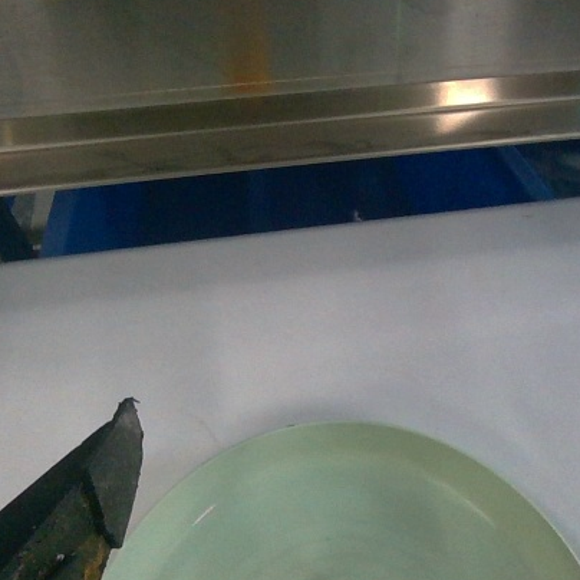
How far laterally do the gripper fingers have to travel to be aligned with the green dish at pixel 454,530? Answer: right 1.6 in
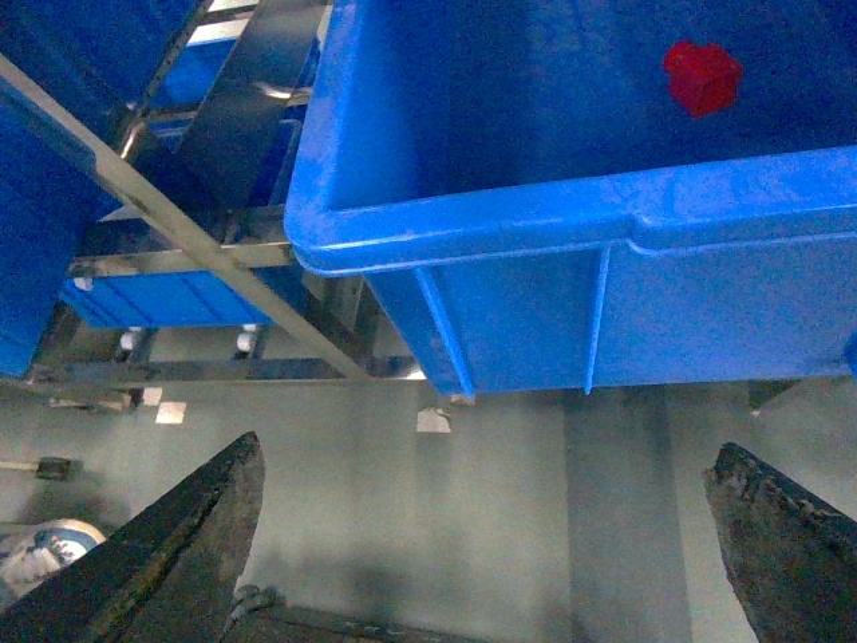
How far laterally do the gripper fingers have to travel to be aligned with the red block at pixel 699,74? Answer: right 6.9 in
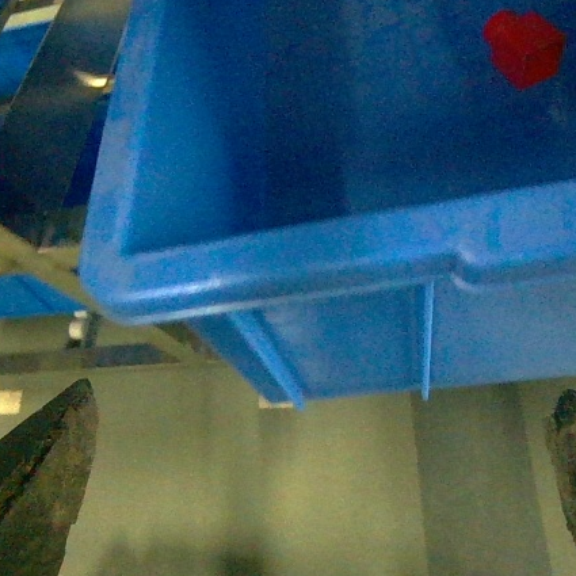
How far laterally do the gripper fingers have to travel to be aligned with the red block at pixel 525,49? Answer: right 6.3 in
